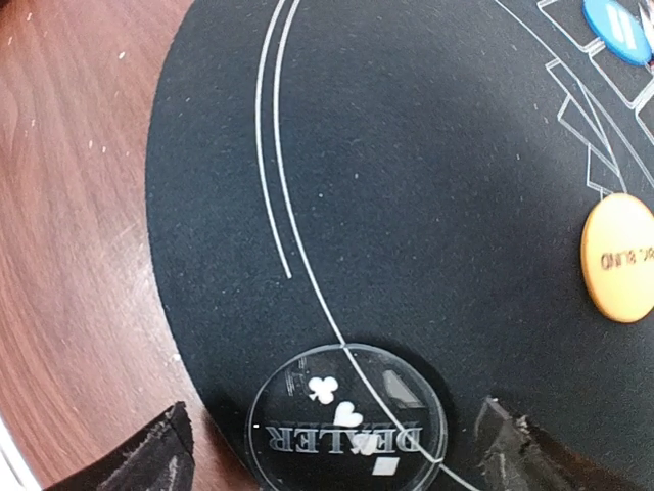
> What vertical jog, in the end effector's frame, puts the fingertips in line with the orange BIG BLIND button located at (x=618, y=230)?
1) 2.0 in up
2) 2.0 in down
1)
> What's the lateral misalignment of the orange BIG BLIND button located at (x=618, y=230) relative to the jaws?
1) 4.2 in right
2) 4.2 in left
1)
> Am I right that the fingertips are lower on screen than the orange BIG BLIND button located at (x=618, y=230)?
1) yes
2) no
1)
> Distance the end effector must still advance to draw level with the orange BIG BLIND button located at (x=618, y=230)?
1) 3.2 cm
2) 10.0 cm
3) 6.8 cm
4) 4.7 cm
1)
